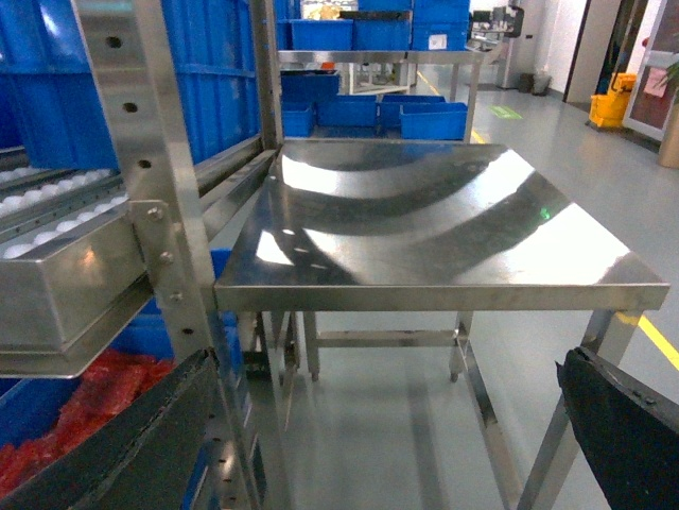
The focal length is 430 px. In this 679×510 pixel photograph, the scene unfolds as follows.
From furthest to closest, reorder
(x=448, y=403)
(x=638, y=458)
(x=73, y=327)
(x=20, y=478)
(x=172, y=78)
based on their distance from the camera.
(x=448, y=403) > (x=20, y=478) > (x=172, y=78) > (x=73, y=327) > (x=638, y=458)

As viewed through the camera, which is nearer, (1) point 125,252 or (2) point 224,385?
(1) point 125,252

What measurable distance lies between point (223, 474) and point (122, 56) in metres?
0.578

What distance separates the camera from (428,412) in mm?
1308

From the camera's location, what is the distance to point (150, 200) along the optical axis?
0.401m

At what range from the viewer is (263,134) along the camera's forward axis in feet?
3.306

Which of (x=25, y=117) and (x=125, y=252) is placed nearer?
(x=125, y=252)

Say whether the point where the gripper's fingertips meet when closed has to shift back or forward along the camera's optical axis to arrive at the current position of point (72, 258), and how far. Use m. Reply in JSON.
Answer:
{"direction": "forward", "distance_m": 0.222}

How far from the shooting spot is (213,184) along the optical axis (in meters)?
0.674

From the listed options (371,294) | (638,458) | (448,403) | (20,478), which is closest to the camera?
(638,458)

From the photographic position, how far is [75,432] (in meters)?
0.759

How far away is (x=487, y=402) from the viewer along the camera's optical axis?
1.095 m

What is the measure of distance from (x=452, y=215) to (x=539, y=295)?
0.217m

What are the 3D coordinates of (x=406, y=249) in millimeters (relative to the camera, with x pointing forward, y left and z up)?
(579, -83, 21)

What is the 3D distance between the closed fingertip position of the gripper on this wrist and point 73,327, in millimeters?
313

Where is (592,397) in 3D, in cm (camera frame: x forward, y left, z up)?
(8.7, -5.1, -2.8)

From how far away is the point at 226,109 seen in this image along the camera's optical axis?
2.854 feet

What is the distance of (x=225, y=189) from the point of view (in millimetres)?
624

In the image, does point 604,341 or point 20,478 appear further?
point 20,478

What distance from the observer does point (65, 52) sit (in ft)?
2.225

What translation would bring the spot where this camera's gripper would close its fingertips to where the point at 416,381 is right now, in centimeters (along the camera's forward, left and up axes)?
(131.9, -22.8, -37.0)

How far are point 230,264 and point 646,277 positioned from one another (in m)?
0.508

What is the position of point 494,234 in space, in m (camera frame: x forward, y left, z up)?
(0.616, -0.217, 0.044)

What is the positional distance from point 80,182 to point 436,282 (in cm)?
58.4

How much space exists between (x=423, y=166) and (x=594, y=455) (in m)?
0.849

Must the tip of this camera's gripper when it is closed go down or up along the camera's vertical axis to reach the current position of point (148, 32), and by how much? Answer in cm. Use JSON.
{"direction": "up", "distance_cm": 20.8}

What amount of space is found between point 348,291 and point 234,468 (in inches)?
13.94
